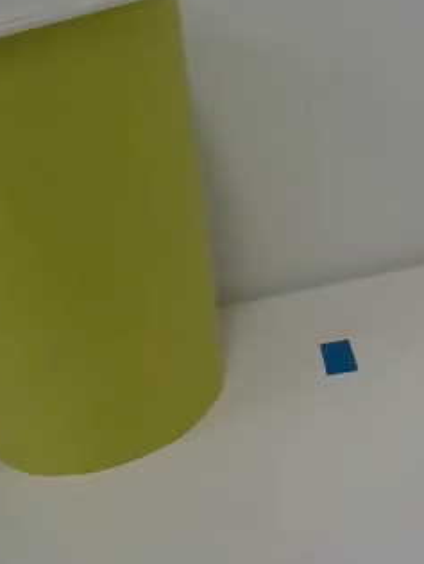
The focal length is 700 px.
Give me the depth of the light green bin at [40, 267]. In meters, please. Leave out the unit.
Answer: 0.320
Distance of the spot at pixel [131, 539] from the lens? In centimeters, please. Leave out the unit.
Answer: 33.2
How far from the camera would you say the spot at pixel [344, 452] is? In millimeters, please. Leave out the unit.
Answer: 358
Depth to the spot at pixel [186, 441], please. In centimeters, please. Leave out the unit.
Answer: 39.4
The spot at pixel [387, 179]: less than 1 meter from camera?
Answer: yes
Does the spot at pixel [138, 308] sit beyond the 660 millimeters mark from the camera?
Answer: no
